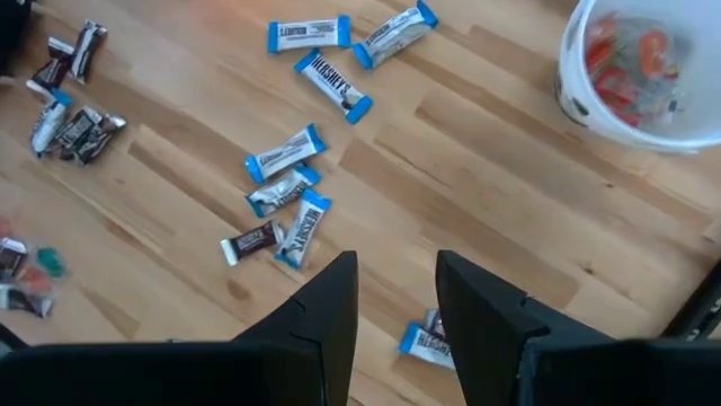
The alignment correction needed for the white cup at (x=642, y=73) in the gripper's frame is 232 mm right and 50 mm up.
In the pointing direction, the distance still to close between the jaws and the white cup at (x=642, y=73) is 245 mm.
